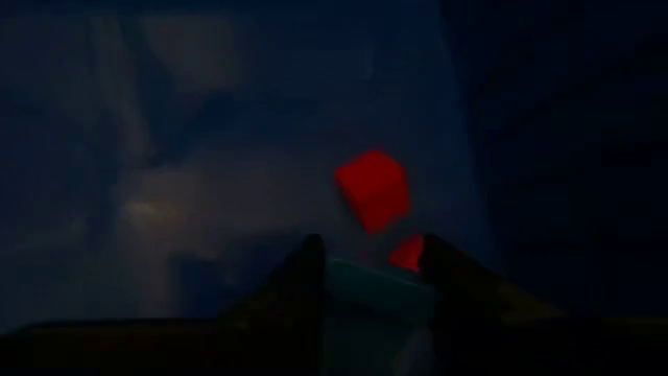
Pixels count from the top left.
**Question:** Before the grasp: does the red block at pixel (372, 182) fit within a 10 millimetres grip aperture?
**Answer:** No

**Question:** Estimate how far from the lens the red block at pixel (372, 182) is. [mm] Digits only.
**Answer:** 183

